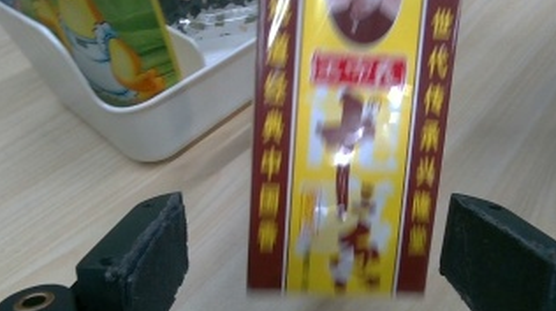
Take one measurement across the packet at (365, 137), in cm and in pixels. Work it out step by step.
Physical size ≈ 5.7 cm
Opposite edges: (255, 132), (442, 141)
Size in pixels = sqrt((442 - 255)^2 + (141 - 132)^2) = 187 px
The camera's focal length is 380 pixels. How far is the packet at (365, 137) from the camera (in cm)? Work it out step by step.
Distance = focal length * physical size / size in pixels = 380 * 5.7 / 187 = 11.6 cm
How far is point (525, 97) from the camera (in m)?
0.263
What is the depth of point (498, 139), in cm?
24.0
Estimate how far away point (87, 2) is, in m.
0.177
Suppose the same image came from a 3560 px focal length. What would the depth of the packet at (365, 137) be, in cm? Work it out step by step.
Distance = focal length * physical size / size in pixels = 3560 * 5.7 / 187 = 108.5 cm
